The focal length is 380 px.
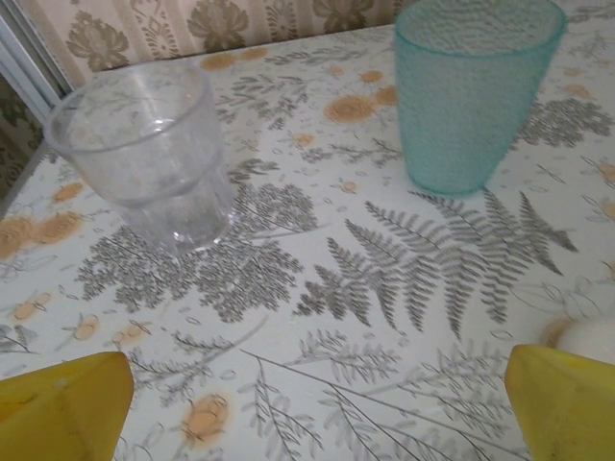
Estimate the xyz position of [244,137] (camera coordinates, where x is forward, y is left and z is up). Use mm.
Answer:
(311, 55, 78)

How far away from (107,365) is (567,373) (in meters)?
0.095

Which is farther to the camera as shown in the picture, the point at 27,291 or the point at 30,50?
the point at 30,50

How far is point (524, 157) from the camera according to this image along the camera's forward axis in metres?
0.254

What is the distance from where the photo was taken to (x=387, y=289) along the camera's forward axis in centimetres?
20.3

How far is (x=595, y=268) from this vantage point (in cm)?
19.4

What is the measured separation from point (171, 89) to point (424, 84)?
5.60 inches

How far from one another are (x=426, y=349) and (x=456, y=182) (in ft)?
0.332

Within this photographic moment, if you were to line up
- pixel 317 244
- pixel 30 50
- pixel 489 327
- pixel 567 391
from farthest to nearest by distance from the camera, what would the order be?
1. pixel 30 50
2. pixel 317 244
3. pixel 489 327
4. pixel 567 391

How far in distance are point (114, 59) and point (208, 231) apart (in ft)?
1.101

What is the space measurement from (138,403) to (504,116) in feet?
0.749

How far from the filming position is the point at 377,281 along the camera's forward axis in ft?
0.677

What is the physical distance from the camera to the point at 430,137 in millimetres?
199

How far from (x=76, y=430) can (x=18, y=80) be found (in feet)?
1.593

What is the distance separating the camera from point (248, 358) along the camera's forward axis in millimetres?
188

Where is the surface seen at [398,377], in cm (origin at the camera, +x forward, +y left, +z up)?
(17.2, -4.0, -6.8)

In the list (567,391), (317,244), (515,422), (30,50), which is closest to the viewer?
(567,391)

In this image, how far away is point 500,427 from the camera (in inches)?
6.07

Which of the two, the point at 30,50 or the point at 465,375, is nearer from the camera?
the point at 465,375

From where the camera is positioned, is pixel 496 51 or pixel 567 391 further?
pixel 496 51

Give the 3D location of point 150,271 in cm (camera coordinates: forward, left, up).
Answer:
(23.2, 10.0, -2.5)

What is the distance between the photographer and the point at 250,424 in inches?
6.60

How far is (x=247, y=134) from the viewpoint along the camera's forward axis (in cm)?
31.3
